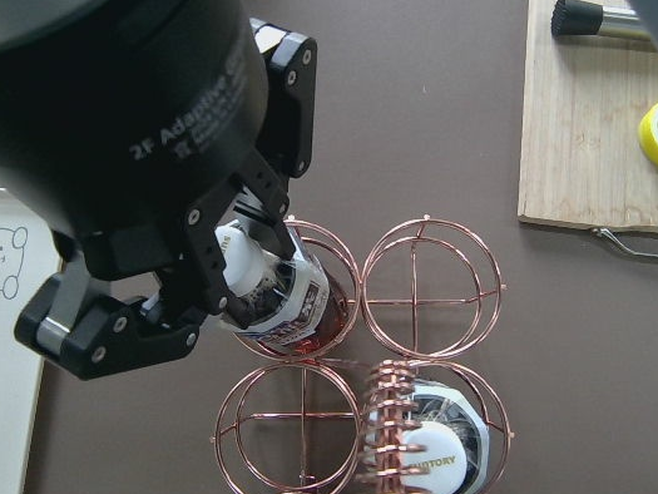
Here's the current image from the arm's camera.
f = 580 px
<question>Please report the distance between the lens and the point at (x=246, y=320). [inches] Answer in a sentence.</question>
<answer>The distance between the lens and the point at (x=246, y=320) is 11.5 in.</answer>
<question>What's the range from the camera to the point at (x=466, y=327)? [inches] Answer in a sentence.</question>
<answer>Looking through the camera, the point at (x=466, y=327) is about 18.6 in away.</answer>
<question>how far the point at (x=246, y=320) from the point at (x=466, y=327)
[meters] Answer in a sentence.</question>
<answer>The real-world distance between the point at (x=246, y=320) and the point at (x=466, y=327) is approximately 0.238 m.</answer>
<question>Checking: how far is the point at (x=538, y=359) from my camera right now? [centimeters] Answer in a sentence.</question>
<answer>The distance from the camera to the point at (x=538, y=359) is 46.6 cm.</answer>
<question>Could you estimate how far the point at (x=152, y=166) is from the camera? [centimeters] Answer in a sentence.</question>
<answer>The point at (x=152, y=166) appears at a camera distance of 12.9 cm.</answer>
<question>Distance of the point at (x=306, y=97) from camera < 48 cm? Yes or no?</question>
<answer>Yes</answer>
